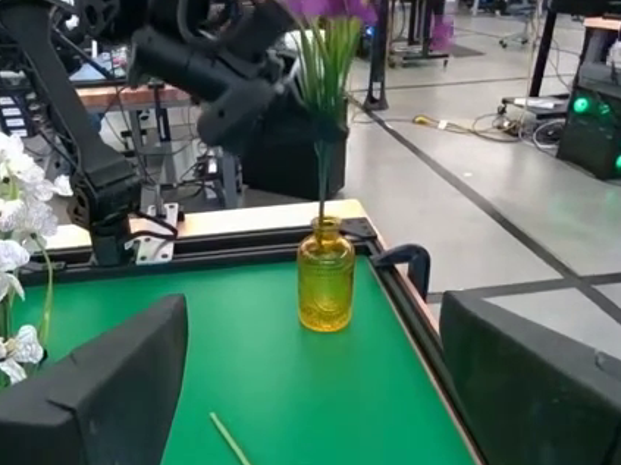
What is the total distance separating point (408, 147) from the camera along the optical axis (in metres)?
3.71

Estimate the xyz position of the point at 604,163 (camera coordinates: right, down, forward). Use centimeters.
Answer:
(177.8, -41.9, 309.8)

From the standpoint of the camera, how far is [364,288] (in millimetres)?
636

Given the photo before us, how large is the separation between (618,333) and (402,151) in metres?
2.11

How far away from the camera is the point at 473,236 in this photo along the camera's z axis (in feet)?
8.16

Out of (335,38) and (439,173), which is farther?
(439,173)

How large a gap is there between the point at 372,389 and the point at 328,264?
5.39 inches

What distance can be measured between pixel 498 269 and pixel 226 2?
2.03 m

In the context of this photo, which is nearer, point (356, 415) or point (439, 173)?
point (356, 415)

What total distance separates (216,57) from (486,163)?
10.648ft

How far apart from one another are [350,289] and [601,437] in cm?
49.3

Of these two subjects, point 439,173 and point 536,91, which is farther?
point 536,91

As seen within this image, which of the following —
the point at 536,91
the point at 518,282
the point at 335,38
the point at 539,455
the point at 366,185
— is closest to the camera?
the point at 539,455

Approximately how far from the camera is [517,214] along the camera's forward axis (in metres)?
2.70

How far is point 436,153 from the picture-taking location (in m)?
3.59

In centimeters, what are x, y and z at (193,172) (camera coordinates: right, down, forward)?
(-68.1, -34.7, 271.5)

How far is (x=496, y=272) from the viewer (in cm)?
218.7

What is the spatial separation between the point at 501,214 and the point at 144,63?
2.55 meters

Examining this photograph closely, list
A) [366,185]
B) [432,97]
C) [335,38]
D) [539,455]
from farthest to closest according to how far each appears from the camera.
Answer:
[432,97], [366,185], [335,38], [539,455]

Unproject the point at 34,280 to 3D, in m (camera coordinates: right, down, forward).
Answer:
(-0.396, 0.069, 0.647)

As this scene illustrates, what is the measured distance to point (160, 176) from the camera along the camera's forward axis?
2662 mm

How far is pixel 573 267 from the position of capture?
7.248ft

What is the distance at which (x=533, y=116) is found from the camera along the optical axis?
3833mm
